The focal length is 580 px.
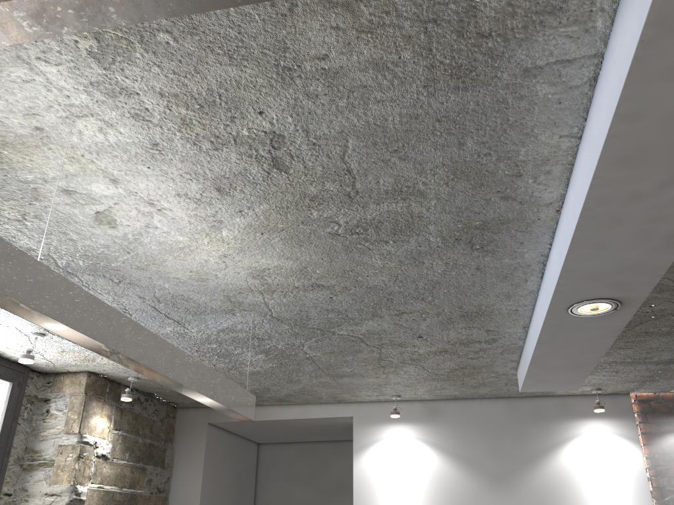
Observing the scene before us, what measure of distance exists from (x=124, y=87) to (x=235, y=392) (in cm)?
146

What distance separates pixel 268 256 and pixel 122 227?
0.56 metres

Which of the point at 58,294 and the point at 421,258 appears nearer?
the point at 58,294

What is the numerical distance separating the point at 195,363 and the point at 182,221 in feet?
1.73

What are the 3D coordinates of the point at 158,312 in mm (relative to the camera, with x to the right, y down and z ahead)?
(-890, 301, 2917)

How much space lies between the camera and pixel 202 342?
3.38 m

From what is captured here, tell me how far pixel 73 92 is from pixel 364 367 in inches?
110

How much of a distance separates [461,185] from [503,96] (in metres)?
0.41

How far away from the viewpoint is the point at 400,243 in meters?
2.19

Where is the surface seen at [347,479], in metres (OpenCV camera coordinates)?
(0.11, 2.33, 5.97)

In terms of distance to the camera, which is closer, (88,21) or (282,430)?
(88,21)

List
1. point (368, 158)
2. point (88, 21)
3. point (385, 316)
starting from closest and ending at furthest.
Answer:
point (88, 21), point (368, 158), point (385, 316)

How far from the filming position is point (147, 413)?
4671mm

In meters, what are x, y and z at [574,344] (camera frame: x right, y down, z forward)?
(1.17, 0.46, 2.88)

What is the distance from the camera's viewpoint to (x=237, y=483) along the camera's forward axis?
5648 mm

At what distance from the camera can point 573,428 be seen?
14.7 ft

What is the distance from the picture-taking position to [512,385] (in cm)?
431

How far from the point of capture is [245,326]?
3.10 m

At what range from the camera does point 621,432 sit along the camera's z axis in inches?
174

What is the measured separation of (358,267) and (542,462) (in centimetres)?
295

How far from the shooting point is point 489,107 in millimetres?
1484

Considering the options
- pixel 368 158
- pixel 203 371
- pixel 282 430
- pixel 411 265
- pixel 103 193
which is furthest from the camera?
pixel 282 430

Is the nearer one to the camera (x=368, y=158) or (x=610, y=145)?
(x=610, y=145)
